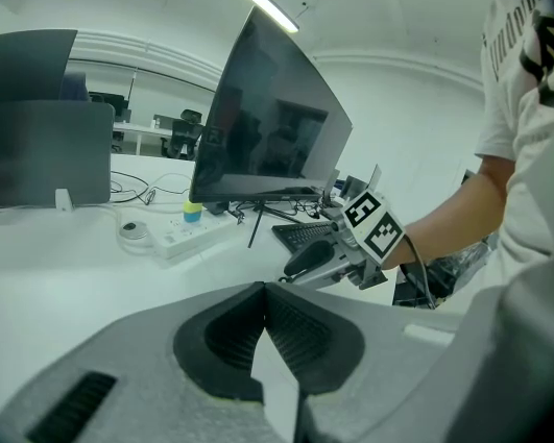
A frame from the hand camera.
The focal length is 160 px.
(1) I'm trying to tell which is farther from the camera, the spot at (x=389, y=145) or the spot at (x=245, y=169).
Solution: spot at (x=389, y=145)
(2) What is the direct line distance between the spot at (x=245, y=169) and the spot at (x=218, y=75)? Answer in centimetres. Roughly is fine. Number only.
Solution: 332
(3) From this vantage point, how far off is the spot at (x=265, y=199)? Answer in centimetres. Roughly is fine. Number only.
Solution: 44
